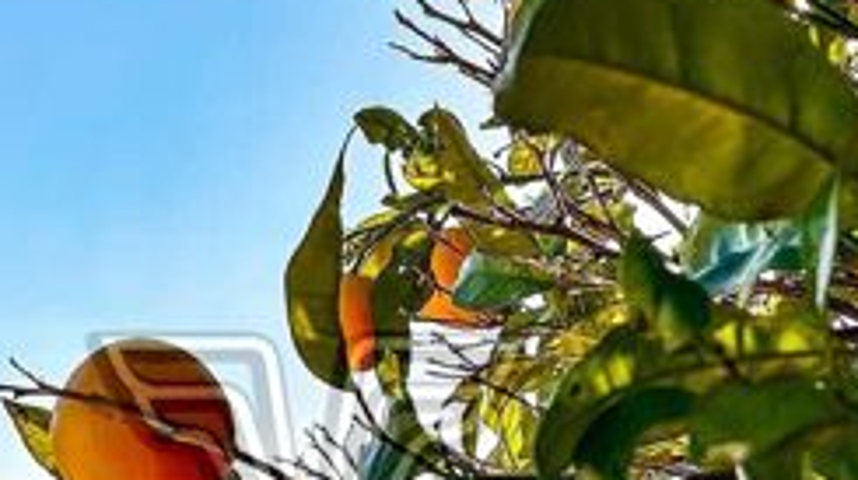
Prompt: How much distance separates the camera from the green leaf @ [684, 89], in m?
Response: 0.586 m.

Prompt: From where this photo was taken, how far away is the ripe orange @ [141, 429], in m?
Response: 0.944 m.

